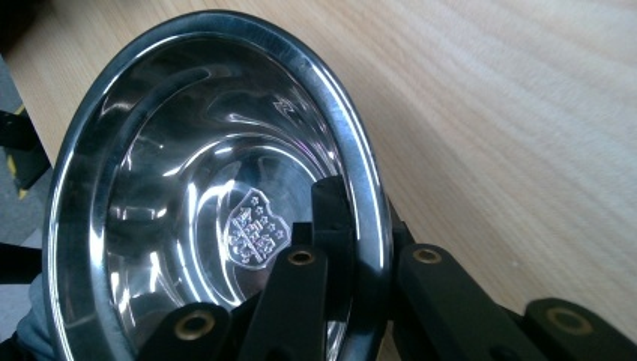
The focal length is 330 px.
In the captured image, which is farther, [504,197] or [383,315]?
[504,197]

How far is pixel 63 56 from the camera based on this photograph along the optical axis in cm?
20.3

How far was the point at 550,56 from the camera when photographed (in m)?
0.110

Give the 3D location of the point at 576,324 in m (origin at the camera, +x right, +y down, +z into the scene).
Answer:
(0.045, 0.025, 0.056)

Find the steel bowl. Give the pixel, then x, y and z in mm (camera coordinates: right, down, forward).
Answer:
[187, 172], at (-68, -5, 171)

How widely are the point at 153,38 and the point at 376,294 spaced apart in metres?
0.113

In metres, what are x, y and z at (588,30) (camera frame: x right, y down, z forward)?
(0.089, -0.050, 0.107)

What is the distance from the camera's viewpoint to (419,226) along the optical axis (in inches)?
4.67

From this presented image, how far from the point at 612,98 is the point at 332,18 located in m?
0.104

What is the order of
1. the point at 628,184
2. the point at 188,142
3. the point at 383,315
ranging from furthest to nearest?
the point at 188,142 > the point at 628,184 > the point at 383,315

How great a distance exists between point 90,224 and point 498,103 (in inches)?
7.59

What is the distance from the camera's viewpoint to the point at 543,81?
110 millimetres

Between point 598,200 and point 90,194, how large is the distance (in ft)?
0.697

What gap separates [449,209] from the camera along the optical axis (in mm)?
116

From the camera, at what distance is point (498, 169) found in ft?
0.366

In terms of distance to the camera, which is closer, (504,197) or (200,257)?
(504,197)

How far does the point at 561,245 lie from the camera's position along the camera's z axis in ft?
0.338

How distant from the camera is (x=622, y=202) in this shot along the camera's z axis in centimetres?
9.9
